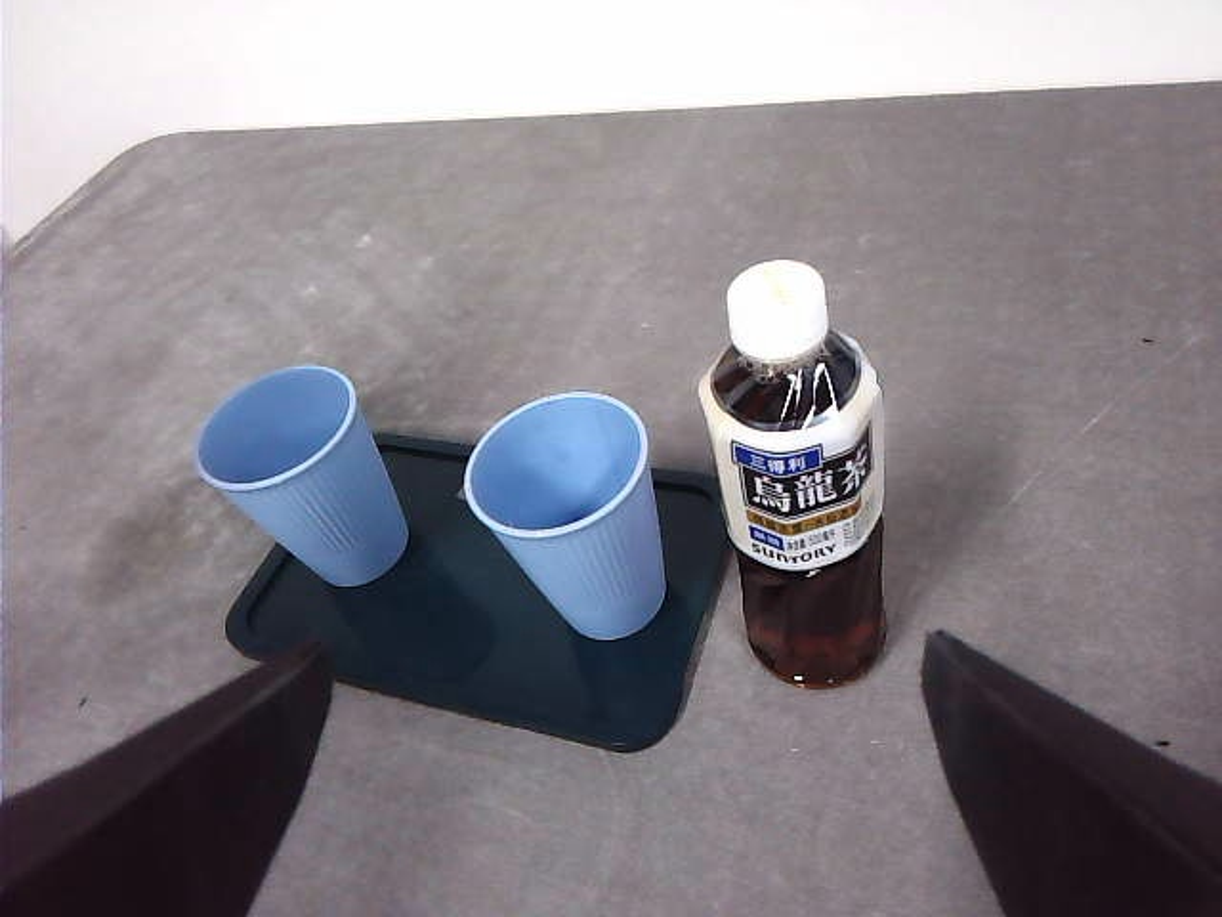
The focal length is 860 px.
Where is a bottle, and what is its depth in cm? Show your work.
Location: (791, 400)
Endpoints: (720, 490), (881, 457)
Size in pixels = sqrt((881 - 720)^2 + (490 - 457)^2) = 164 px
Real size: about 5.7 cm
Distance = focal length * real size / size in pixels = 860 * 5.7 / 164 = 29.9 cm
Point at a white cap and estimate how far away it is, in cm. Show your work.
Location: (778, 297)
Endpoints: (773, 260), (781, 359)
Size in pixels = sqrt((781 - 773)^2 + (359 - 260)^2) = 99 px
Real size: about 3.2 cm
Distance = focal length * real size / size in pixels = 860 * 3.2 / 99 = 27.8 cm
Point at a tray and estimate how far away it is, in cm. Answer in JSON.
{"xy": [451, 631], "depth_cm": 45.2}
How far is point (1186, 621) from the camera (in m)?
0.383
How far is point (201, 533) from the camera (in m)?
0.541
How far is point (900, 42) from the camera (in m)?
0.683
